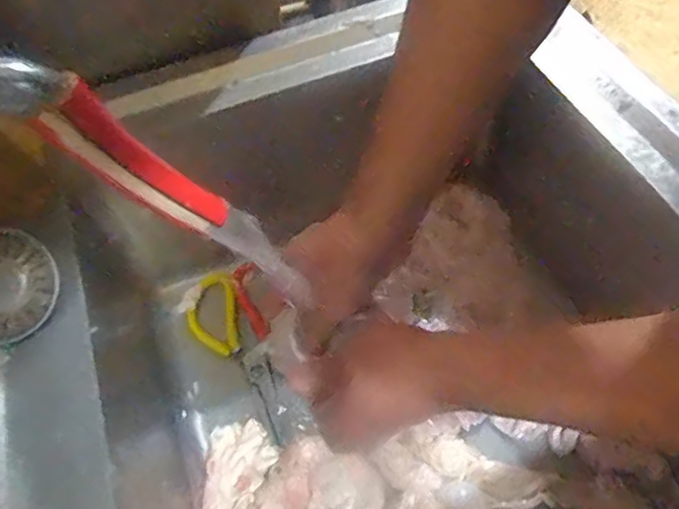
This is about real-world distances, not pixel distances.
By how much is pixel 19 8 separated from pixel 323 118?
0.28 meters

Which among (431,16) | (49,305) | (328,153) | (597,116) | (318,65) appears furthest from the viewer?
(328,153)

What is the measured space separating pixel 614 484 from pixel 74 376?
435 mm

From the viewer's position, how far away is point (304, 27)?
56.0cm

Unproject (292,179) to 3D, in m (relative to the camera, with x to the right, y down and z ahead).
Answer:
(-0.048, -0.077, 0.615)

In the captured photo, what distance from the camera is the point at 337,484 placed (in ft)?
1.71

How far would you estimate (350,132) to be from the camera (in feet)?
1.93

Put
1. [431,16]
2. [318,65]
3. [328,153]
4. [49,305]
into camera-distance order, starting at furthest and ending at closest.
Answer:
[328,153]
[318,65]
[49,305]
[431,16]

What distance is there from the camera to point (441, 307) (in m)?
0.62

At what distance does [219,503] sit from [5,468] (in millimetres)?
207

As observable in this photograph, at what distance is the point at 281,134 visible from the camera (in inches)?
22.40

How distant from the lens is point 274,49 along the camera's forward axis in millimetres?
553

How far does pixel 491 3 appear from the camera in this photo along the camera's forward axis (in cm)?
36.4

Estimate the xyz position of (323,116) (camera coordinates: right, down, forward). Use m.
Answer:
(-0.015, -0.131, 0.569)

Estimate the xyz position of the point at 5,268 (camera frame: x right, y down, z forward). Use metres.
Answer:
(-0.231, 0.010, 0.416)

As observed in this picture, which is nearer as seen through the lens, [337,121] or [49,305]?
[49,305]

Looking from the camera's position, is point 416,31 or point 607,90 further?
point 607,90

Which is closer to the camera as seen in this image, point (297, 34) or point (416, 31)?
point (416, 31)

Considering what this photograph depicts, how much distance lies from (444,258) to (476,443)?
0.19 m

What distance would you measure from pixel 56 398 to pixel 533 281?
451mm

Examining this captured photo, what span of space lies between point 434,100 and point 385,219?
0.08 meters

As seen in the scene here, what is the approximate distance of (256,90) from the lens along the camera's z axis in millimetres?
532

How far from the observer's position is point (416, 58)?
37.9 centimetres
